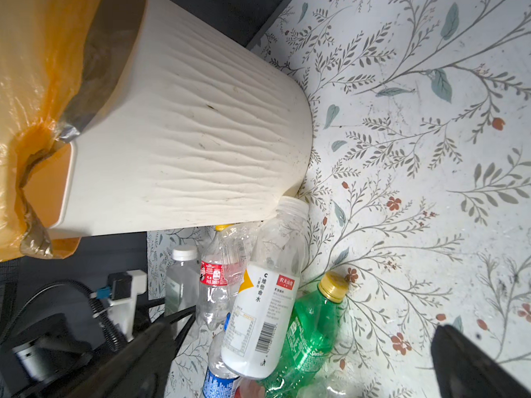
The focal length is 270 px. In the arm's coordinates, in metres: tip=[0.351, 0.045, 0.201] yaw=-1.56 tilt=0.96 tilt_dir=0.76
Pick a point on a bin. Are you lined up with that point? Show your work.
Bin: pixel (190, 139)
Going straight down, the gripper lands at: (454, 278)
Offset right in the picture ~ -0.155 m
Offset up in the picture ~ 0.112 m
Picture right, in the arm's axes = (cos(yaw), sin(yaw)) = (cos(-1.56), sin(-1.56)) = (0.011, -1.000)
Picture up, in the arm's axes = (-sin(yaw), cos(yaw)) = (1.000, 0.011)
Move = offset right * picture right + offset up * picture up = -0.155 * (0.011, -1.000) + 0.112 * (1.000, 0.011) = (0.110, 0.156) m
New position = tip + move = (0.351, 0.045) + (0.110, 0.156) = (0.461, 0.201) m
Length of the move = sqrt(0.110**2 + 0.156**2) = 0.191 m
Lined up (within 0.02 m)? 0.191 >= 0.02, so no
